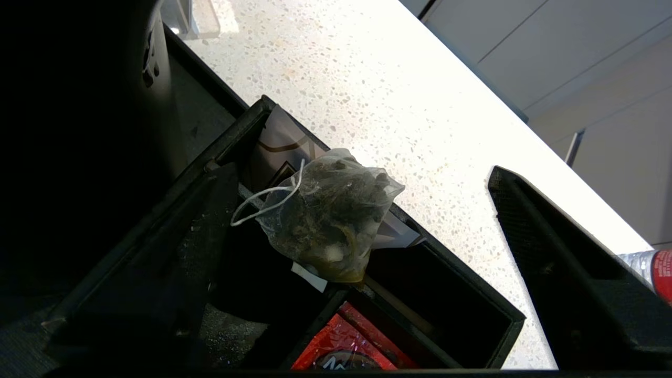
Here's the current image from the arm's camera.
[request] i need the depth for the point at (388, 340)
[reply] About 17.7 cm from the camera.
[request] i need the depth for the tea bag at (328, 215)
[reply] About 12.6 cm from the camera.
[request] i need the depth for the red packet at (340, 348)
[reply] About 17.3 cm from the camera.
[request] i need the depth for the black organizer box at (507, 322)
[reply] About 16.6 cm from the camera.
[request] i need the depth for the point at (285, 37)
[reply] About 29.4 cm from the camera.
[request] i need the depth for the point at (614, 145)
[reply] About 95.6 cm from the camera.
